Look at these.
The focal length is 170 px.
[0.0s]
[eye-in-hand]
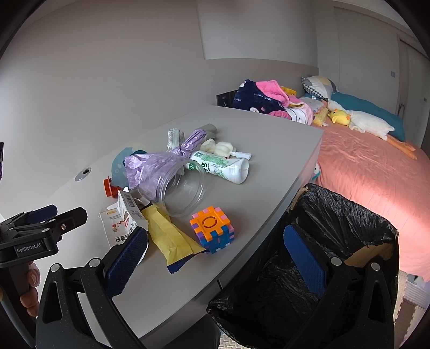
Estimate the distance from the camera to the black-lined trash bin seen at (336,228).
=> roughly 342 millimeters
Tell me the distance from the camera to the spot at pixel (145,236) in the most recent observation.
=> roughly 100 millimeters
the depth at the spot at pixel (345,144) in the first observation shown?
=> roughly 849 millimeters
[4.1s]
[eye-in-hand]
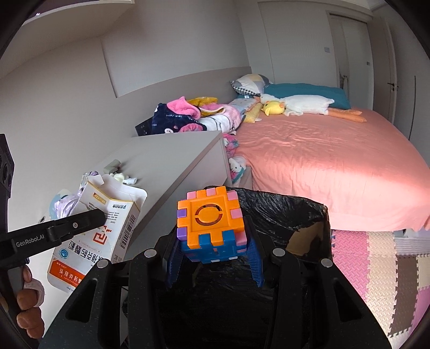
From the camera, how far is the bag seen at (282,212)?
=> roughly 354 millimeters
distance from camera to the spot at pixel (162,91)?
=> roughly 849 millimeters
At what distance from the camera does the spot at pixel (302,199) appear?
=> roughly 313 millimeters
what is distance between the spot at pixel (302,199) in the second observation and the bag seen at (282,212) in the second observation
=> roughly 60 millimeters
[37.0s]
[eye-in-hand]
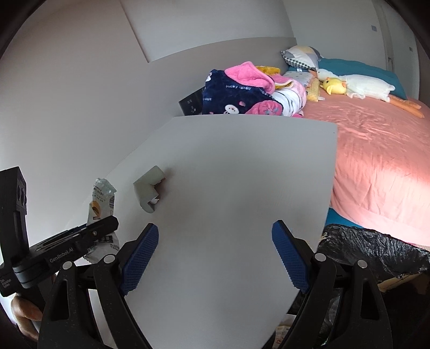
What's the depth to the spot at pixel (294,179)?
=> roughly 196 millimeters
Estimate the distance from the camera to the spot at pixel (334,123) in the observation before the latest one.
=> roughly 1040 millimeters
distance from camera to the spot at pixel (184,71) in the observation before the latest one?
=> roughly 983 millimeters
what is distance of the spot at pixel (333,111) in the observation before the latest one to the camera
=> roughly 1159 millimeters
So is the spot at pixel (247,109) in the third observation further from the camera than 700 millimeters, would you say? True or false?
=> false
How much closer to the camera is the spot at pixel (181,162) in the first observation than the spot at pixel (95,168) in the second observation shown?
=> 254 millimeters
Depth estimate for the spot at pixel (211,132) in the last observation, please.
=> roughly 350 millimeters
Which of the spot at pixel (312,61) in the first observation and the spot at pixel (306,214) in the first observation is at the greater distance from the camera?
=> the spot at pixel (312,61) in the first observation
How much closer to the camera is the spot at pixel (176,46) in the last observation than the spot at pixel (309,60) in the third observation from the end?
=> 1008 millimeters
